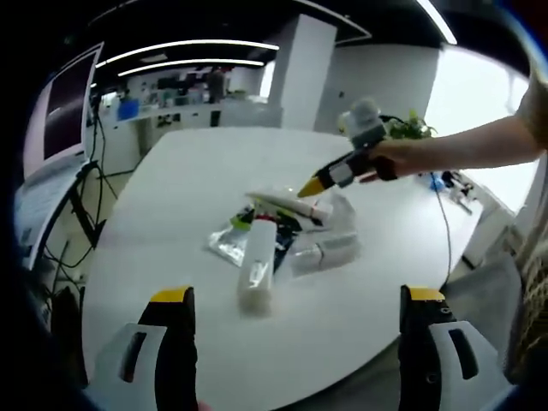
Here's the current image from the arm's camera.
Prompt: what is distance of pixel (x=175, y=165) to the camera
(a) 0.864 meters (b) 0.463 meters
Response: b

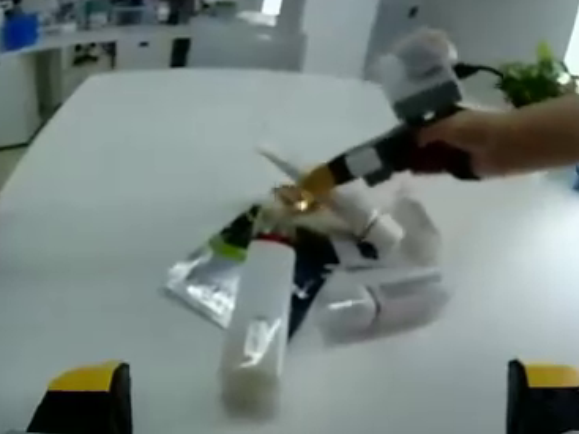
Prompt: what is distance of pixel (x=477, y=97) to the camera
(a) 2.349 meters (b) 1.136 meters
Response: a

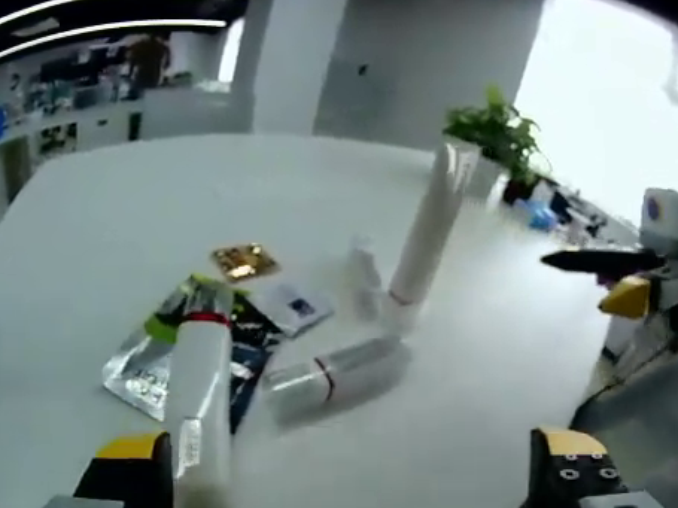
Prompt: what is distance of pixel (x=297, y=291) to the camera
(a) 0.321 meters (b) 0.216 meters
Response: a

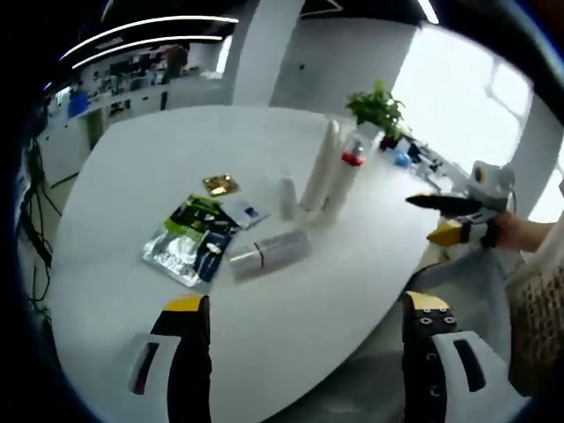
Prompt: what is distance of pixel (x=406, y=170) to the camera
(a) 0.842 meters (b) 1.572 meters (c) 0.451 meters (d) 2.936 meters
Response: a

